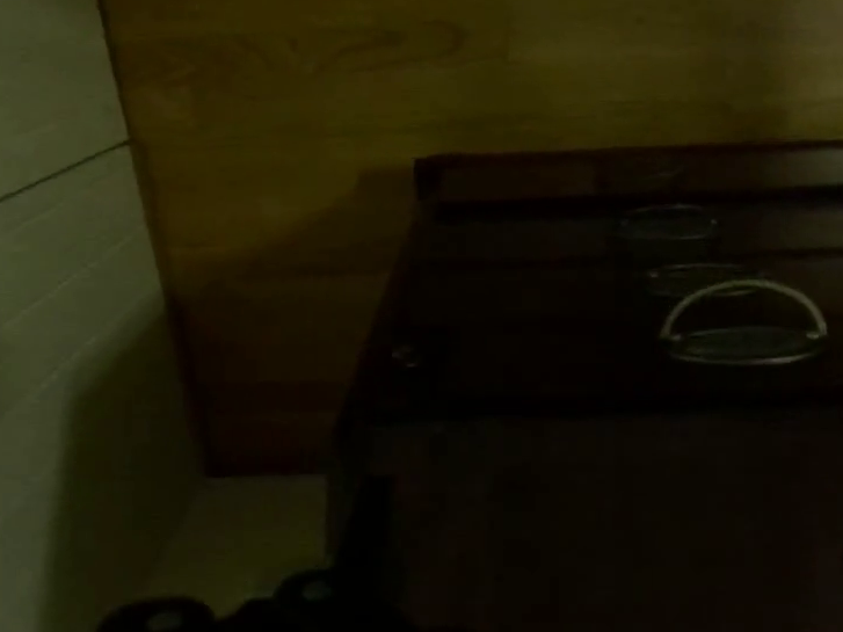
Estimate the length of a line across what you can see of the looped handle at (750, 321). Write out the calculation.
Actual size ≈ 10.4 cm
Endpoints: (663, 321), (826, 321)
Apparent size = 826 − 663 = 163 px
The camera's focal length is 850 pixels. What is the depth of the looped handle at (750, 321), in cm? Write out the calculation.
Depth = focal length × actual size / apparent size = 850 × 10.4 / 163 = 54.2 cm
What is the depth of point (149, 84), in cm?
117.2
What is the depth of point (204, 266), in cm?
129.0
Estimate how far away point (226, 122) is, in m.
1.191
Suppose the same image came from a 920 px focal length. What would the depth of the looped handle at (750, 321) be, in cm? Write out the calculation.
Depth = focal length × actual size / apparent size = 920 × 10.4 / 163 = 58.7 cm
